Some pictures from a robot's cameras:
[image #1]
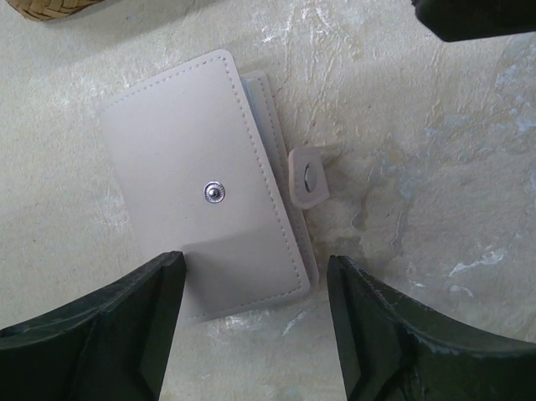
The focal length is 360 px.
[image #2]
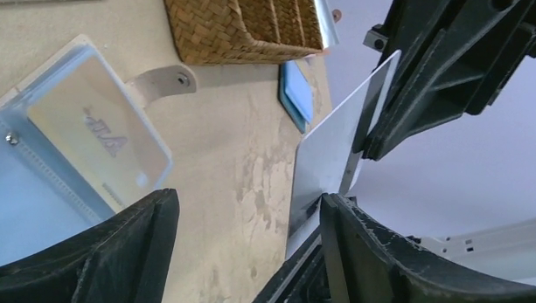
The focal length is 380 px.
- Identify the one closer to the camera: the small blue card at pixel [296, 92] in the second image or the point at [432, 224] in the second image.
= small blue card at pixel [296, 92] in the second image
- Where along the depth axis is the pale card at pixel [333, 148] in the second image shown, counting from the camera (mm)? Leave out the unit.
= 131
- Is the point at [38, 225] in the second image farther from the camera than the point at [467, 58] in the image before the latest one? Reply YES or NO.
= YES
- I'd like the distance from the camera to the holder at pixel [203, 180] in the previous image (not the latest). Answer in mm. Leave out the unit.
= 148
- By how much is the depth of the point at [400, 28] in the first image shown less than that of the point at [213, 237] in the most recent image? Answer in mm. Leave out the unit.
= 170
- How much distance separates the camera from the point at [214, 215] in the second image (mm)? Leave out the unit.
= 332
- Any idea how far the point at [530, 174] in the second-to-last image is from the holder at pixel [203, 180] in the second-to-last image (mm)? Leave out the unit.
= 142
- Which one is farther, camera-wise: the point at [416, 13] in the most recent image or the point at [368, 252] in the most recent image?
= point at [416, 13] in the most recent image
